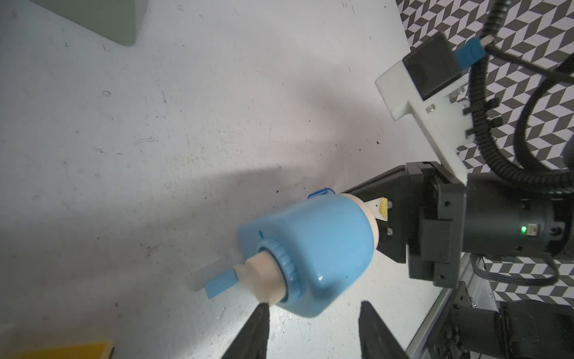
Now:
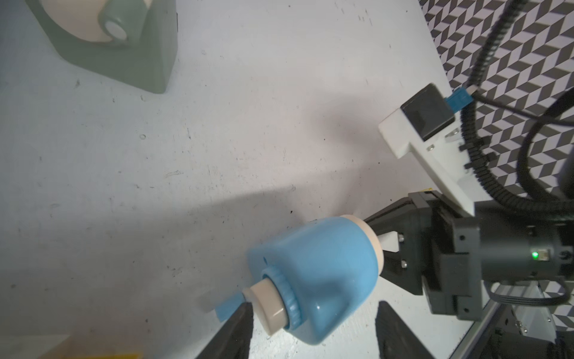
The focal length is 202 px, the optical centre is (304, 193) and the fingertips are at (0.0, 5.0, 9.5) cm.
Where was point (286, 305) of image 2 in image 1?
[286, 276]
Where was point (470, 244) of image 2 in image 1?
[455, 211]
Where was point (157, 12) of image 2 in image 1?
out of view
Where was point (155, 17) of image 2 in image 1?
out of view
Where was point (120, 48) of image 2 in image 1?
out of view
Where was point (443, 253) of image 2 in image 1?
[426, 219]
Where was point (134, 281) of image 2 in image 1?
[100, 261]
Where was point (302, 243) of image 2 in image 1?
[302, 217]
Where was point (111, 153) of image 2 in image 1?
[64, 108]
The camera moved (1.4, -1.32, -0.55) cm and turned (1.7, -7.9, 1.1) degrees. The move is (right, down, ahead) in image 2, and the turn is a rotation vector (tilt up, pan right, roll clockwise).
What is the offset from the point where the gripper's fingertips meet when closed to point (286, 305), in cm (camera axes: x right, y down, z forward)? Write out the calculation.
In image 1: (286, 276)
Lens distortion: small
Without the rotation = (286, 276) rotated by (-1.7, 7.9, -1.1) degrees = (316, 283)
Disparity in x = 316 − 286 = 30 px
Pixels from centre = 316 − 304 = 12 px
Depth = (focal length × move right − pixels from centre × move ahead) ÷ disparity = (202 × 1.4 − 12 × (-0.55)) ÷ 30 = (282.8 − (-6.6)) ÷ 30 = 289.4 ÷ 30 = 9.6 cm
Right of the camera ≈ -0.9 cm
Down from the camera ≈ 5.0 cm
Offset = (right, down, depth) − fingertips = (-0.9, 5.0, 9.6) − (0.0, 5.0, 9.5) = (-0.9, 0.0, 0.1) cm
Is that point where the fingertips would close? yes
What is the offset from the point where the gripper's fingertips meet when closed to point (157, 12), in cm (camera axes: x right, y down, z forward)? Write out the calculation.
In image 1: out of view, so can't triangulate
Depth by eye ≈ 10.8 cm
Right of the camera ≈ -7.9 cm
Down from the camera ≈ -9.1 cm
Offset = (right, down, depth) − fingertips = (-7.9, -9.1, 10.8) − (0.0, 5.0, 9.5) = (-7.9, -14.1, 1.3) cm
Is that point where the fingertips would close? no
